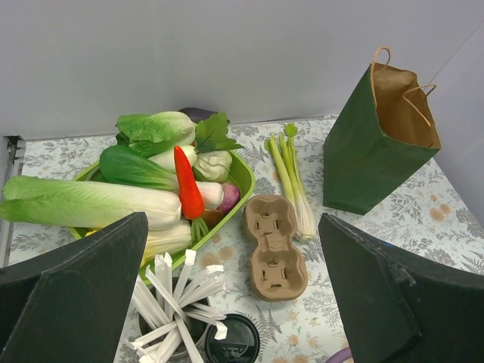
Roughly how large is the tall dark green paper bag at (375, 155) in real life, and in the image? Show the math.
Actual size: about 31.7 cm
Opposite edges: (343, 209), (418, 84)
Size in the image = sqrt((418 - 343)^2 + (209 - 84)^2) = 146 px
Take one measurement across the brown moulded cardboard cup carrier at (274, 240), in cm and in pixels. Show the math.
Actual size: about 21.3 cm
Opposite edges: (270, 195), (281, 300)
Size in the image = sqrt((281 - 270)^2 + (300 - 195)^2) = 106 px
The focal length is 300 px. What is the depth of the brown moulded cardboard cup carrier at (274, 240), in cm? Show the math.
Distance = focal length * actual size / size in the image = 300 * 21.3 / 106 = 60.3 cm
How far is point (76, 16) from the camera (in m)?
0.527
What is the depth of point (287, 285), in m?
0.585
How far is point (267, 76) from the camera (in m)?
0.742
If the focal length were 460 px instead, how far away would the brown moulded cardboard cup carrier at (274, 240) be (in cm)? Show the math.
Distance = focal length * actual size / size in the image = 460 * 21.3 / 106 = 92.4 cm
